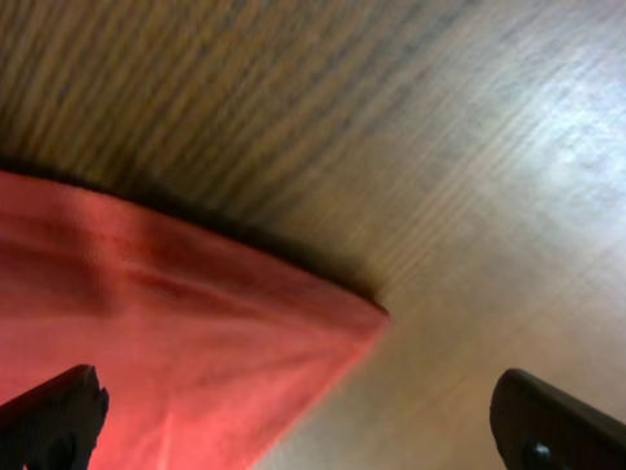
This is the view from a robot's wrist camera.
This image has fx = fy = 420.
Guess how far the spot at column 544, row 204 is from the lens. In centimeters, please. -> Close to 11 cm.
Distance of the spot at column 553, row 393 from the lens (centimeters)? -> Around 8 cm.
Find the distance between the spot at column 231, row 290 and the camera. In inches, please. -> That's 4 in.
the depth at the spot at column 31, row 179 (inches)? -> 4 in or so.
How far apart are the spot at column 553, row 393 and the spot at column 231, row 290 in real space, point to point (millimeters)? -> Straight line: 75 mm.
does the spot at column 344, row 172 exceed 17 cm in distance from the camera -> No
